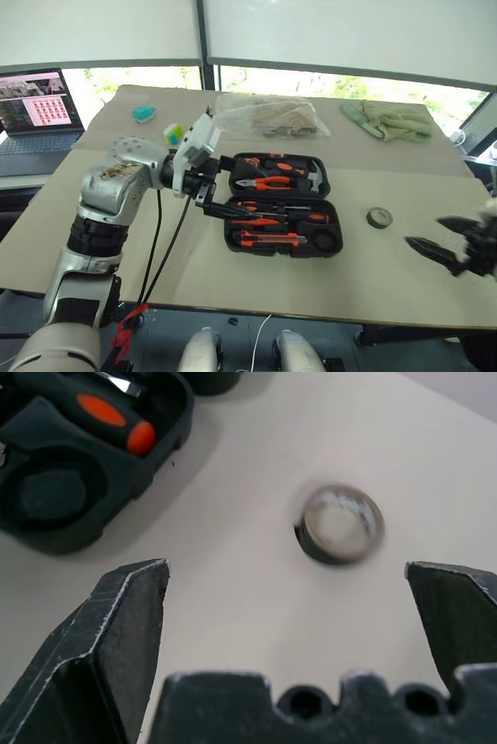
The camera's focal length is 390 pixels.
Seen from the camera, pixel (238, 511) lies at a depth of 25 centimetres.
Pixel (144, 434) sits 24 centimetres from the camera.
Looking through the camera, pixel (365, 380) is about 32 centimetres away.
